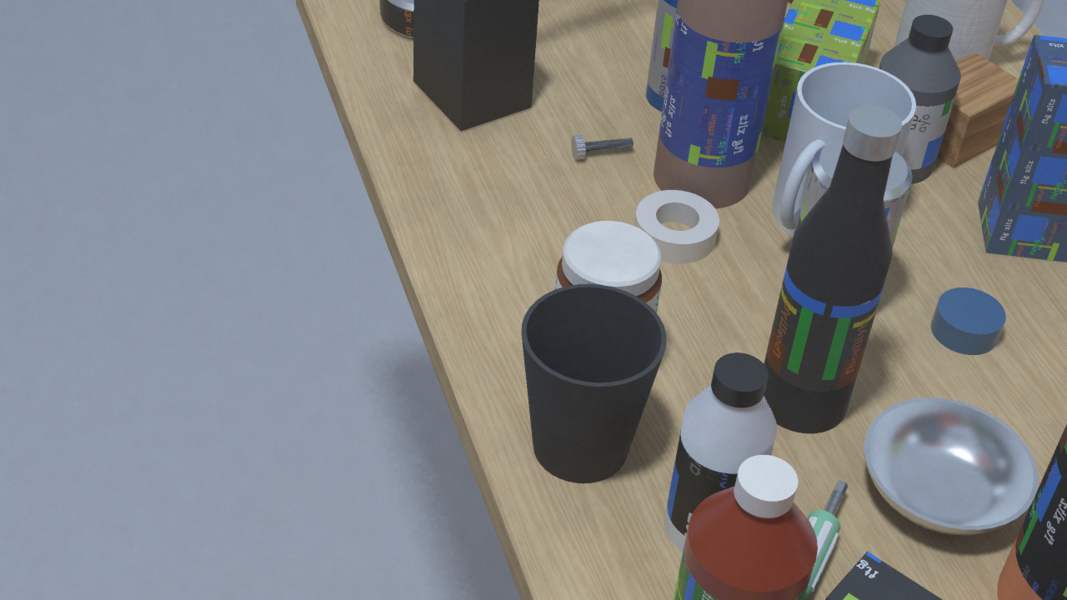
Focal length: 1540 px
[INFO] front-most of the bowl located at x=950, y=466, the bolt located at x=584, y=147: The bowl
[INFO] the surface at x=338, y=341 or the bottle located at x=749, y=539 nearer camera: The bottle located at x=749, y=539
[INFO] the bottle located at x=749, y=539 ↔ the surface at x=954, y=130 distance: 54.6 centimeters
